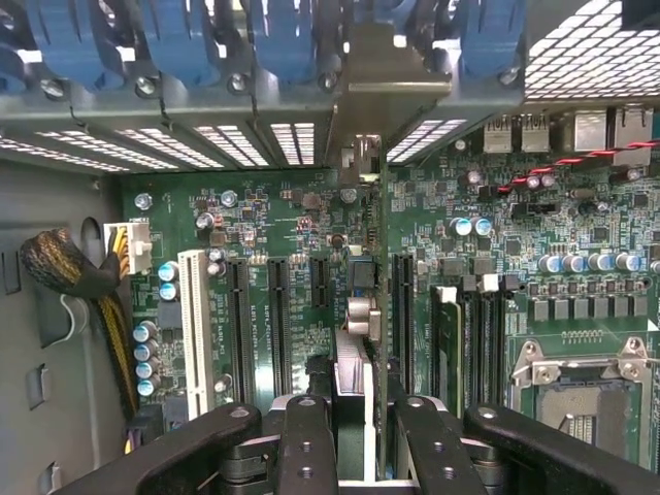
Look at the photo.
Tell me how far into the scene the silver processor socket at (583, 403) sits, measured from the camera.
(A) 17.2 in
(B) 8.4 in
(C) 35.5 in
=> B
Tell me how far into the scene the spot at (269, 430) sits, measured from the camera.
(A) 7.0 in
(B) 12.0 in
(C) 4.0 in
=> C
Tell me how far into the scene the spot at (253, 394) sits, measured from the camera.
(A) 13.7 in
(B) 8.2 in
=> B
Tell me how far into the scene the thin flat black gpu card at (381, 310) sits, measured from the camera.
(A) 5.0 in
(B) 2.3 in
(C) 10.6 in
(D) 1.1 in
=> A
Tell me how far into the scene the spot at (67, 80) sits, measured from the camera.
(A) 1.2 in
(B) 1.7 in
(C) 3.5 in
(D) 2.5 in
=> C
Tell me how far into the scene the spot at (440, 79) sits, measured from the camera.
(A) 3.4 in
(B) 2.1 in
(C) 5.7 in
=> A
